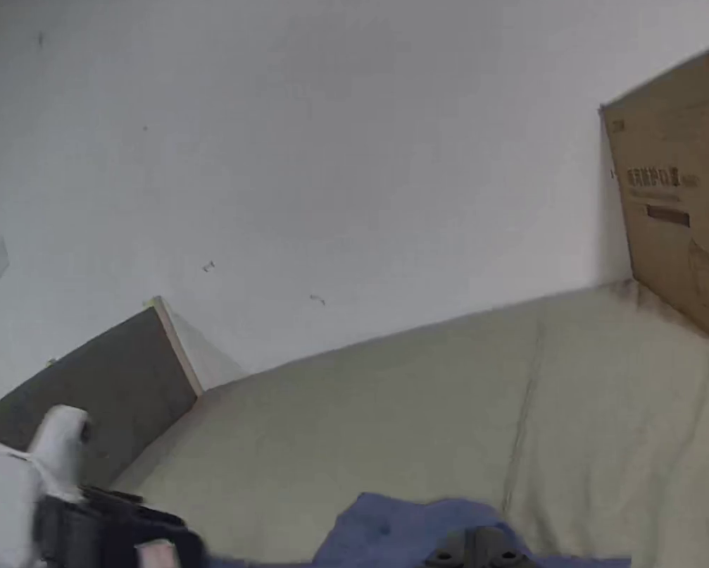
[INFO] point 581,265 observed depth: 100 cm
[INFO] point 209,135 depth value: 121 cm
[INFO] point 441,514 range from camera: 38 cm
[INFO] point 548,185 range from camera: 99 cm
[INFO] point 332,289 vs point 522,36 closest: point 522,36
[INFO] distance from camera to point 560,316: 85 cm
